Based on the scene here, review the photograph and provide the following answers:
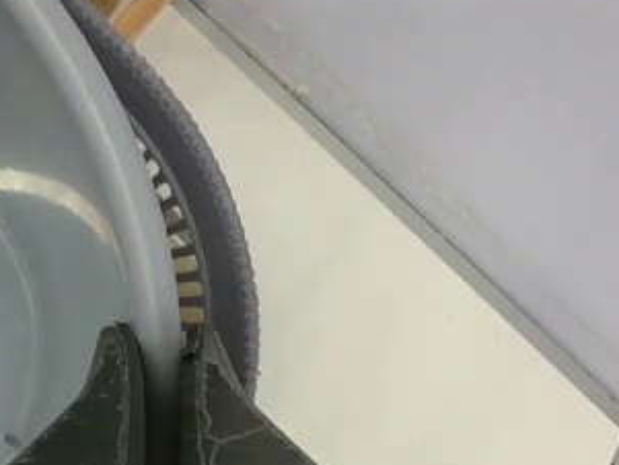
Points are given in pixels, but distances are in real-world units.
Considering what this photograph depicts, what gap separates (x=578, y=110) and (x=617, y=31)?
2.63 inches

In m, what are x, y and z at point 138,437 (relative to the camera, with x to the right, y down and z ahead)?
(-0.020, 0.024, 0.092)

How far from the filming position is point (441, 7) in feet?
1.762

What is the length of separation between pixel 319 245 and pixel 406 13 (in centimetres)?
18.0

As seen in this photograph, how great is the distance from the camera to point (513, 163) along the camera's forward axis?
0.612 m

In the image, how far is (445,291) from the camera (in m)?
0.676

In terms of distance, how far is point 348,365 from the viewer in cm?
61.4

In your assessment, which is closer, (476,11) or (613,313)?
(476,11)

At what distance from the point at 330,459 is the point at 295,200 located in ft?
0.635

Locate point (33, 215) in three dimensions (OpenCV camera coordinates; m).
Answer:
(-0.068, -0.004, 0.191)

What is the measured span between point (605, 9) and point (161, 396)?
0.448m

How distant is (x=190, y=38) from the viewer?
602mm

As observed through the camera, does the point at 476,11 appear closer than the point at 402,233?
Yes

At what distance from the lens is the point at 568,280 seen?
0.682 m

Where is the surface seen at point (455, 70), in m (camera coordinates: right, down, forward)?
(0.097, -0.110, 0.572)

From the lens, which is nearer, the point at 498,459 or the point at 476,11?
the point at 476,11

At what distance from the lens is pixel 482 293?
0.700 metres

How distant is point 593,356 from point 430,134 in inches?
10.28

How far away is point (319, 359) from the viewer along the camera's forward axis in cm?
60.2

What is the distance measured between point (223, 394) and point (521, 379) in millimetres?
627

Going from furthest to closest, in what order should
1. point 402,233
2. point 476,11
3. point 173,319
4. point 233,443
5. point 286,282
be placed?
point 402,233, point 286,282, point 476,11, point 173,319, point 233,443

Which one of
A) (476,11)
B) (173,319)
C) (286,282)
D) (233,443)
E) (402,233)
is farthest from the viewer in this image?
(402,233)

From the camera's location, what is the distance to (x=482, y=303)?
0.694 meters
